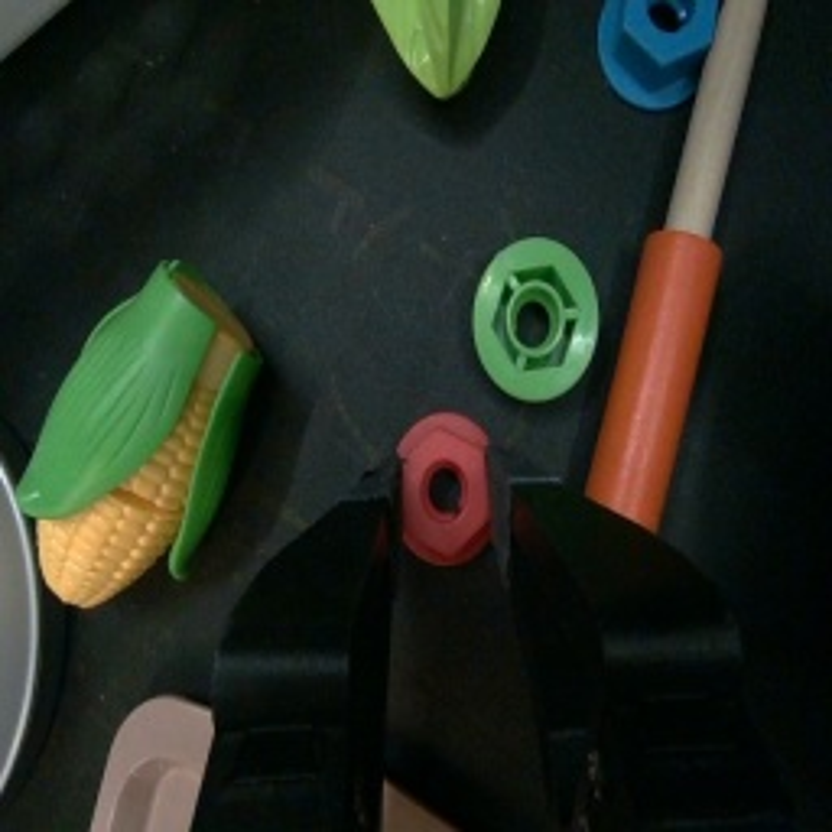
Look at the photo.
Is the pixel column number of the orange handle higher than that of the image's centre column?
(A) no (B) yes
B
For someone looking through this camera's viewfinder, is the corn cob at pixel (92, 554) on their right or left?
(A) left (B) right
A
Starting at the red nut at pixel (446, 502) in the picture, which direction, right or left, leads horizontally to the blue nut at pixel (651, 53)?
(A) left (B) right
B
If this photo were rotated a quarter turn anticlockwise, which part would the orange handle end up in, bottom or top?
(A) bottom (B) top
B
If this photo were mirrored horizontally, would the blue nut at pixel (651, 53) appear to the left or right of the corn cob?
(A) left (B) right
A
